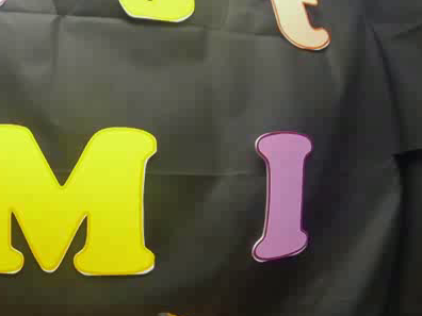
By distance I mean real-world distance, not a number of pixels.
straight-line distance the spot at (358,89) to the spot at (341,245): 482 millimeters
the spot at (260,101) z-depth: 782 millimeters
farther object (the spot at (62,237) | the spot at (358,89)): the spot at (358,89)
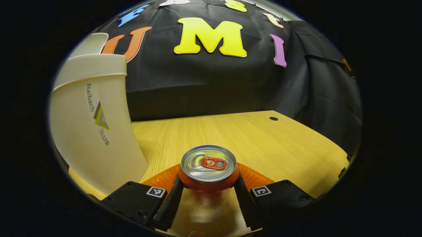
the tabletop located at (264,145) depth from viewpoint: 292 millimeters
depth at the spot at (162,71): 360 millimeters
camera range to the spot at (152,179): 84 millimeters
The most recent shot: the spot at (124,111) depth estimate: 143 millimeters
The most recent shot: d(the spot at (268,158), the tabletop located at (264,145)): 66 millimeters
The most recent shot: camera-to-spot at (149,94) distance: 388 millimeters
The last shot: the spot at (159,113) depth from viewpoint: 456 millimeters
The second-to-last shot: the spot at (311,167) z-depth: 801 millimeters
